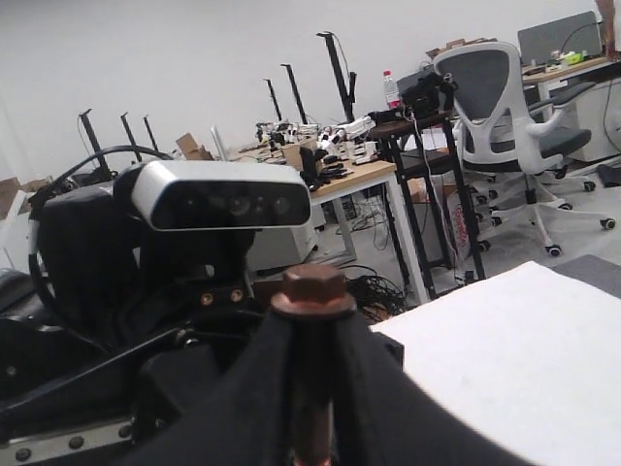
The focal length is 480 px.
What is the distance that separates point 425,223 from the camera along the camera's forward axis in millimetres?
2388

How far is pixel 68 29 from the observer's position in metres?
4.140

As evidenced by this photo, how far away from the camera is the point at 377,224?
3.314 metres

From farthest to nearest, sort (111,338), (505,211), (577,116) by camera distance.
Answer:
(577,116), (505,211), (111,338)

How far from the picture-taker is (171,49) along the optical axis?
4274 millimetres

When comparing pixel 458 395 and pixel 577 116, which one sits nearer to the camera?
pixel 458 395

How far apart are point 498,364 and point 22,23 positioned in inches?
187.87

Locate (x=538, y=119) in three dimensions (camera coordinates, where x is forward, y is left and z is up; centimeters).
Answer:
(238.0, -112.5, 45.1)

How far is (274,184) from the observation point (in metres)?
0.206

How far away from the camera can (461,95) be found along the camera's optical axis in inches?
89.55

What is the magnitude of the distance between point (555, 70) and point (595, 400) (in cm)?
317.8

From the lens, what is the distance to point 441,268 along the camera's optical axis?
241.9cm

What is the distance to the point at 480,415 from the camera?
483 mm

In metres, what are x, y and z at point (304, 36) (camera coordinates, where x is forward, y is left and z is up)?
(4.374, 0.068, 1.598)

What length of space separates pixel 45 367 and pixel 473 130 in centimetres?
233.4

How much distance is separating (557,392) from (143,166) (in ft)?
1.534

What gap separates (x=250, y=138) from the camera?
4.460 m

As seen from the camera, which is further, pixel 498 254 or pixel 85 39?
pixel 85 39

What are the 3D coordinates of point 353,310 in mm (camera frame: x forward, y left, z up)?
(108, -10, -22)

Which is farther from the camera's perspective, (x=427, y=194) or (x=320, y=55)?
(x=320, y=55)

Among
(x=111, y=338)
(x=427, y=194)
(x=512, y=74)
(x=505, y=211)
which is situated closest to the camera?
(x=111, y=338)

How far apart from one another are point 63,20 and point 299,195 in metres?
4.747

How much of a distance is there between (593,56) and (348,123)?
7.147ft
